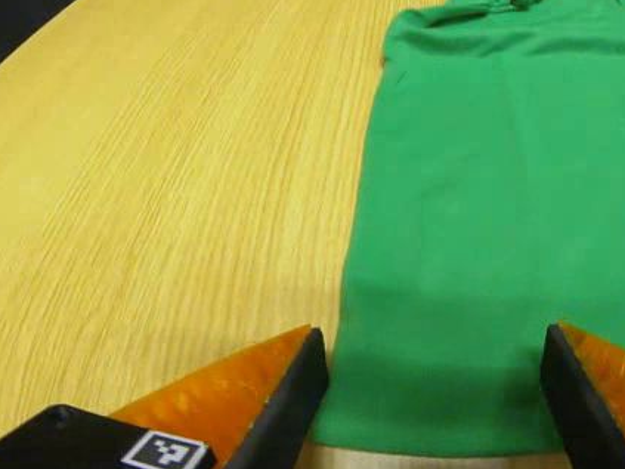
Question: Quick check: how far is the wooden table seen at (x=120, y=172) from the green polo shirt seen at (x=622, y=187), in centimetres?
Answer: 24.1 cm

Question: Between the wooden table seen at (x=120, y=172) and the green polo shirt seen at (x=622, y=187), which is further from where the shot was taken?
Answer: the wooden table

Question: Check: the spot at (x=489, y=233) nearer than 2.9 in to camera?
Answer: no

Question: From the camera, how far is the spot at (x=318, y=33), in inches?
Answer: 11.2 in

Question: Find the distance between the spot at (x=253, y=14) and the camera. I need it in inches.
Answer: 12.5 in

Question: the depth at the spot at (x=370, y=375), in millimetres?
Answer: 153 mm

